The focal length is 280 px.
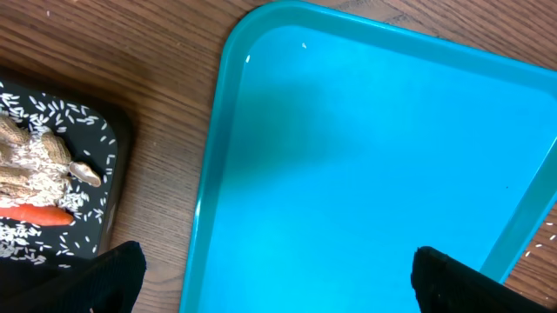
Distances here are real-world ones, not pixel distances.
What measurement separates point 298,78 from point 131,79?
0.12 meters

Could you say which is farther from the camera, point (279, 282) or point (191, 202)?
point (279, 282)

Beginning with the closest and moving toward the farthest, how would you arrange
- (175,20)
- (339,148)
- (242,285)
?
(175,20)
(339,148)
(242,285)

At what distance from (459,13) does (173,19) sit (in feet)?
0.68

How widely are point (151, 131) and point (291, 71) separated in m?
0.12

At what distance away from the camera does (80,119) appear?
0.703 ft

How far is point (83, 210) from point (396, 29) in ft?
0.94

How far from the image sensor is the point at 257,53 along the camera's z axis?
0.21 meters

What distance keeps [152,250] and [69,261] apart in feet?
0.25

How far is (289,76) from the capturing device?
0.703ft

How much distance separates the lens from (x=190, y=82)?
0.21 metres

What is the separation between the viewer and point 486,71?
21.7 cm

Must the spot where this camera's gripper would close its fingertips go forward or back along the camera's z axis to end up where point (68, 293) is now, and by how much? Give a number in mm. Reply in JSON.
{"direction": "back", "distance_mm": 33}

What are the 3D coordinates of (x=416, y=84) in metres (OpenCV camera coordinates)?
(0.107, -0.057, 0.221)

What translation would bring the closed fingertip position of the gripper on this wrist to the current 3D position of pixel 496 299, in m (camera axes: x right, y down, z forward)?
(0.048, -0.003, -0.034)

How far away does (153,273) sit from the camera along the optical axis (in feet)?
0.89

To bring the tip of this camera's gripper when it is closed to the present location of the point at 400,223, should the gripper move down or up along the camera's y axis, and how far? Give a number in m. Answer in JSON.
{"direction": "down", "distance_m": 0.029}

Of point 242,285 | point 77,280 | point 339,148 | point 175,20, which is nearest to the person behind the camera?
point 77,280

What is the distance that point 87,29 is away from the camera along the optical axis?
0.646 feet

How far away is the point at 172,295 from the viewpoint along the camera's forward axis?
281 millimetres

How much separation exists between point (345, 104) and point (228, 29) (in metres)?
0.10

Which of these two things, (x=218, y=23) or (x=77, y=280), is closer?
(x=77, y=280)

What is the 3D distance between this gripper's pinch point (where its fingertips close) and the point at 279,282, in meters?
0.21

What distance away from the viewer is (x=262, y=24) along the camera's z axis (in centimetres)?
19.5

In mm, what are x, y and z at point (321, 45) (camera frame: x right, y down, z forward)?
(31, -82, 208)

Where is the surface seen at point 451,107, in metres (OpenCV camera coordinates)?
(0.139, -0.041, 0.228)

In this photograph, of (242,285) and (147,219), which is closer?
(147,219)
